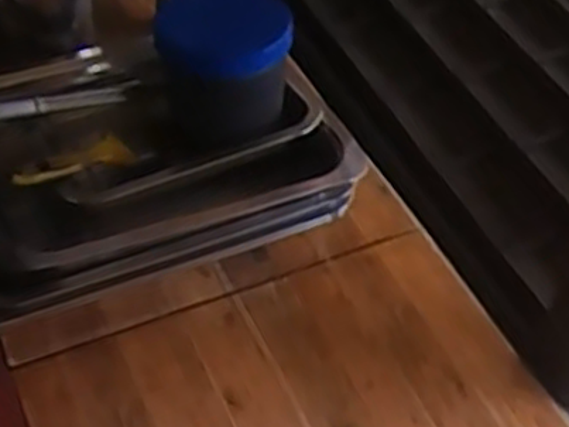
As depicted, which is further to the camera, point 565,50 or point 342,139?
point 565,50

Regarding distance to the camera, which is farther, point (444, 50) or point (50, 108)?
point (444, 50)

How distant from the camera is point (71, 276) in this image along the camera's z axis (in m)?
0.681

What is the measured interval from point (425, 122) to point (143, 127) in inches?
14.44

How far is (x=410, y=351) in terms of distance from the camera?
0.750 meters

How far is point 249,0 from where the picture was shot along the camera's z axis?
74.7cm

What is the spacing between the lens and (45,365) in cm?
70.8

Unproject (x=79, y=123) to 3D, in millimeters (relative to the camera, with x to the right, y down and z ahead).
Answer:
(-195, -85, 825)

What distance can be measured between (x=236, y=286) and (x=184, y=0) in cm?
25.4

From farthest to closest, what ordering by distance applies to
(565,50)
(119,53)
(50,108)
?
(565,50) > (119,53) > (50,108)

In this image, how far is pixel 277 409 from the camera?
27.68 inches

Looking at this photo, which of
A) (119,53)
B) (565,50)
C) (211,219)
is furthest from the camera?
(565,50)

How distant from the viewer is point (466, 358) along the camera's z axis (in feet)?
2.428

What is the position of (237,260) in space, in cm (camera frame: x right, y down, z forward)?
(-4.1, 4.2, 77.5)

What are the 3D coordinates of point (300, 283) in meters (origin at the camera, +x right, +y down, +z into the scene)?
(0.014, 0.063, 0.785)

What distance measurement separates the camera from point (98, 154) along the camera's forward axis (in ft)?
2.479

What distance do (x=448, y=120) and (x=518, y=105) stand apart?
12.1cm

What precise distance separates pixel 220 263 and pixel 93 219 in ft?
0.400

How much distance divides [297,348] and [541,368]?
0.203 m

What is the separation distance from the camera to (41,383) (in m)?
0.691

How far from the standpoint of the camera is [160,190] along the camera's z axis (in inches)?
30.54

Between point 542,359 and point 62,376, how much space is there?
1.274ft

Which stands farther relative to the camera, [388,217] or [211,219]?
[388,217]
